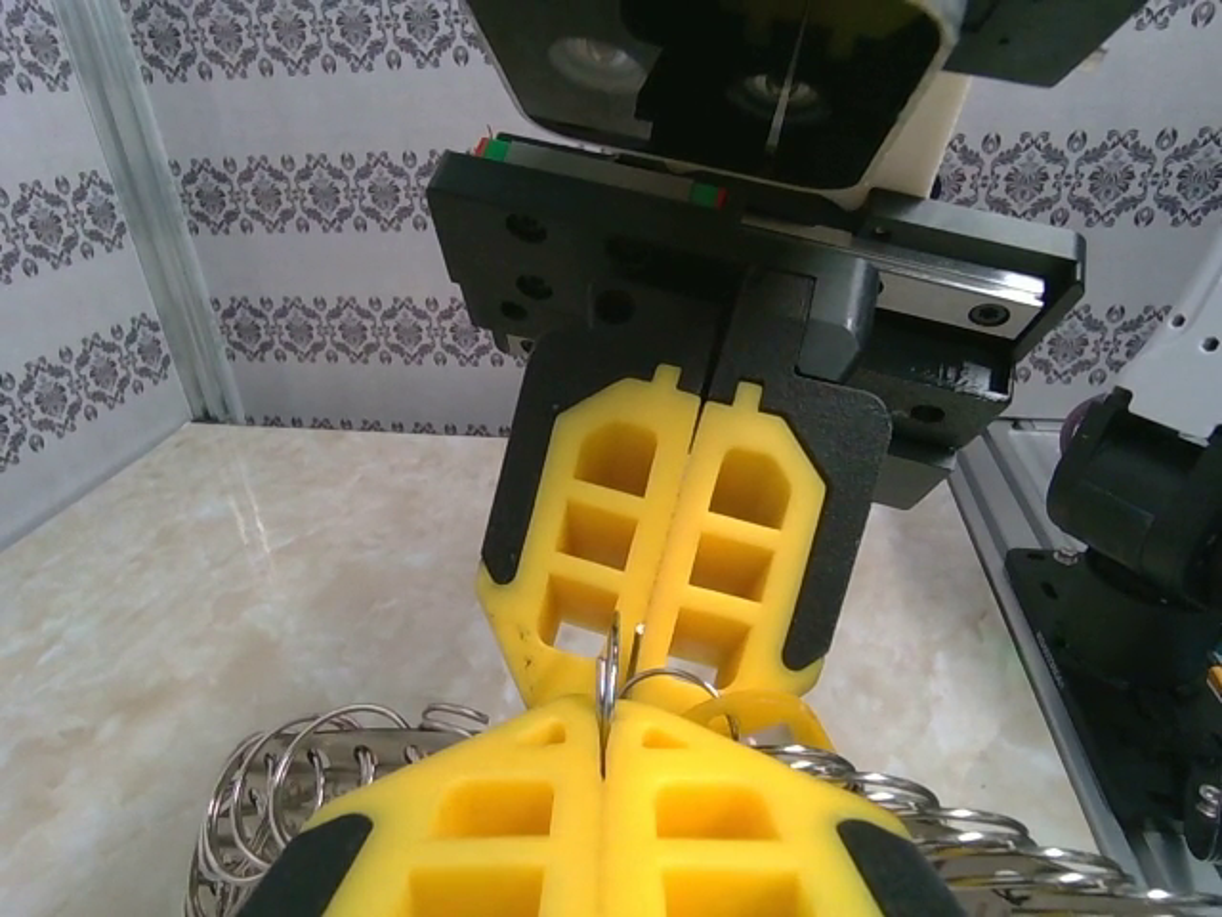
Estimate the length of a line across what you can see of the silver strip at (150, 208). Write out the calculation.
Real size ≈ 5.0 cm
Opposite edges: (126, 217), (178, 199)
Apparent size = √((178 − 126)² + (217 − 199)²) = 55 px
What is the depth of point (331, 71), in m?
0.642
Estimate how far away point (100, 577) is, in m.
0.528
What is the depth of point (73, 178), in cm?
65.5
